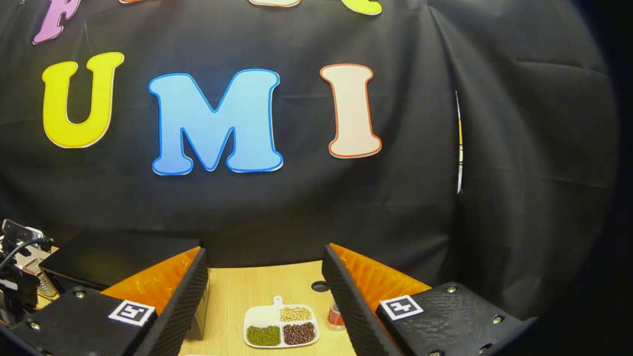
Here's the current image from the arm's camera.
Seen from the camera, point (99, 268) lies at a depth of 18.3 inches.
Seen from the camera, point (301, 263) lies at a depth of 26.1 inches.
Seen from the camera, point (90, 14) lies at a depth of 11.8 inches.
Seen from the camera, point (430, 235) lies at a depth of 31.2 inches.
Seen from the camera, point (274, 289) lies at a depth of 21.2 inches.
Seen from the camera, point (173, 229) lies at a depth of 21.6 inches.
